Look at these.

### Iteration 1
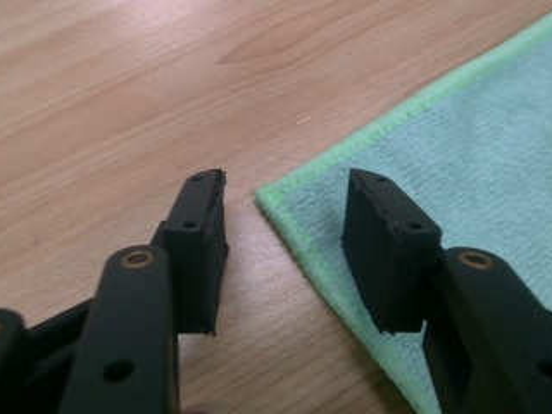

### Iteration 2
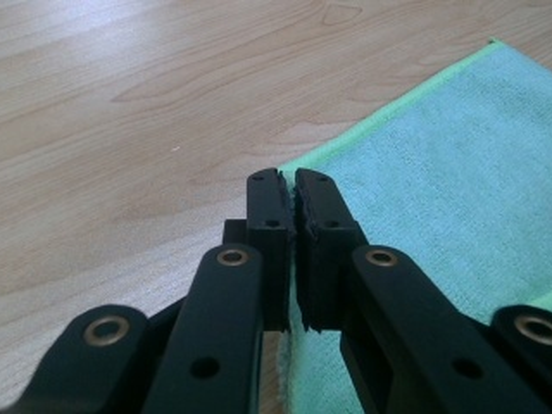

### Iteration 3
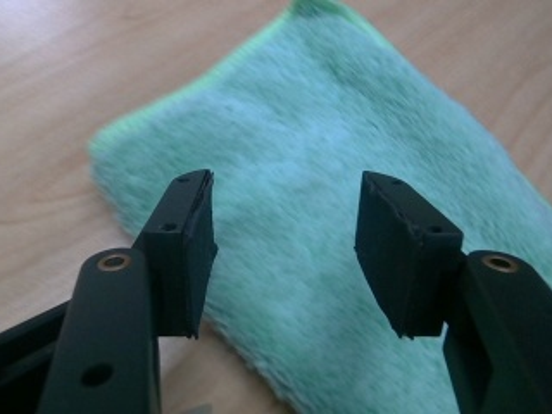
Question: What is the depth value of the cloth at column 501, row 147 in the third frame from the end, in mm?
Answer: The cloth at column 501, row 147 in the third frame from the end lies at roughly 113 mm from the camera.

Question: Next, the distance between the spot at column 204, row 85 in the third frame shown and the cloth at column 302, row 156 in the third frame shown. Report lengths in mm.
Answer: Measured in 3D, the distance from the spot at column 204, row 85 in the third frame shown to the cloth at column 302, row 156 in the third frame shown is 53 mm.

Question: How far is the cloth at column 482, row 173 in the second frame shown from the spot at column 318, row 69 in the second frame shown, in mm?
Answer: The Euclidean distance from the cloth at column 482, row 173 in the second frame shown to the spot at column 318, row 69 in the second frame shown measures 96 mm.

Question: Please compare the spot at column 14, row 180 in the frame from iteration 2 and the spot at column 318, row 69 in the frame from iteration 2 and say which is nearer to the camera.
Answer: Checking the spot at column 14, row 180 in the frame from iteration 2 against the spot at column 318, row 69 in the frame from iteration 2, the one with less depth is the spot at column 14, row 180 in the frame from iteration 2.

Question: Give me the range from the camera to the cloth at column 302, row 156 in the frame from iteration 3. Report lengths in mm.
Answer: The depth of the cloth at column 302, row 156 in the frame from iteration 3 is 137 mm.

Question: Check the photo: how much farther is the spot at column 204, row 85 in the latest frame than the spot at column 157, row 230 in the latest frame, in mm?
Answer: From the viewpoint, the spot at column 204, row 85 in the latest frame is farther than the spot at column 157, row 230 in the latest frame by approximately 79 mm.

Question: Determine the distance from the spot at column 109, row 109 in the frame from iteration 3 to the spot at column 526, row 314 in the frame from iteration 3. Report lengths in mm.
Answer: Between the spot at column 109, row 109 in the frame from iteration 3 and the spot at column 526, row 314 in the frame from iteration 3, the distance is 145 mm.

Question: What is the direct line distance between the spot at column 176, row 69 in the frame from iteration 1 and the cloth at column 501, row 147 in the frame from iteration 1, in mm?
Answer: The direct distance between the spot at column 176, row 69 in the frame from iteration 1 and the cloth at column 501, row 147 in the frame from iteration 1 works out to 109 mm.

